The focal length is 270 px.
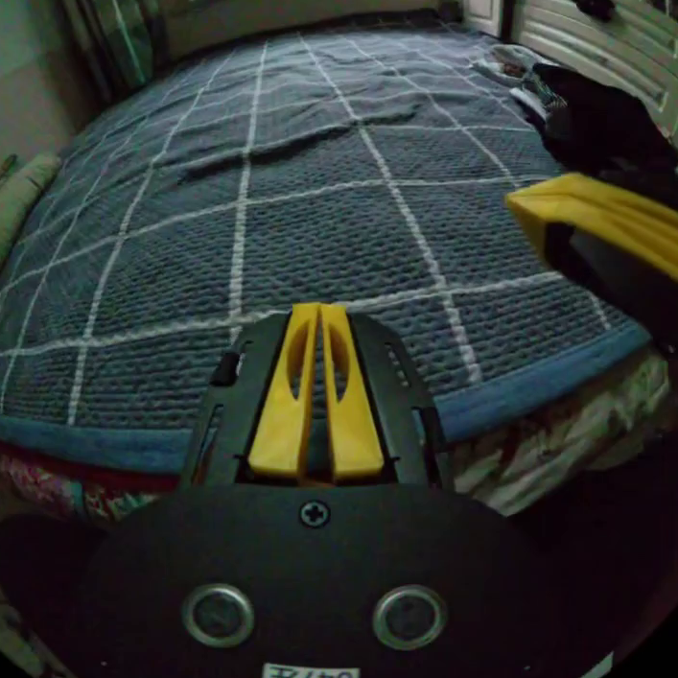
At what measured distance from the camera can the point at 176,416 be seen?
0.234m

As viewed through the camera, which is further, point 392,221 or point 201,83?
point 201,83

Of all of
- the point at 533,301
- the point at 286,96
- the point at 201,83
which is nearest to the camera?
the point at 533,301

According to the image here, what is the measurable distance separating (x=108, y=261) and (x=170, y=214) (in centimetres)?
12.9

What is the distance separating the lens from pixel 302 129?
1.469 feet

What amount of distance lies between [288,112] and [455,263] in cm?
54.6

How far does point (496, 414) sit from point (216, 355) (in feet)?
0.926

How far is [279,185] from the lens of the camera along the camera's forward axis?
0.367 meters

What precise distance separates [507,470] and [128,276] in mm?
522

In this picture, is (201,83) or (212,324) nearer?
(212,324)

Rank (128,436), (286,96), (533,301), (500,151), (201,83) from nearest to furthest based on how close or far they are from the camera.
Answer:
1. (128,436)
2. (533,301)
3. (500,151)
4. (286,96)
5. (201,83)

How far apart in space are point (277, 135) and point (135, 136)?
0.588m

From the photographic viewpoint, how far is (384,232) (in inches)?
12.61

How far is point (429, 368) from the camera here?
0.257 meters

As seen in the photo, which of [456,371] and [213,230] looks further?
[213,230]

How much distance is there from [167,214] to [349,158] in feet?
1.056

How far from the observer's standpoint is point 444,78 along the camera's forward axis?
1.904ft

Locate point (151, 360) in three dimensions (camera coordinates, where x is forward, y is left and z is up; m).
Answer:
(0.258, 0.208, -0.029)

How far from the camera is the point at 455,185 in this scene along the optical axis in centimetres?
36.0

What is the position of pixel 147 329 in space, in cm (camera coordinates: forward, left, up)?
(27.3, 22.7, 0.6)

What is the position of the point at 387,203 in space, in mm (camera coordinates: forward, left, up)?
(342, -70, 184)

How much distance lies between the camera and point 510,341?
26.5 centimetres

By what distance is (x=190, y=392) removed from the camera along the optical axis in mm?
243
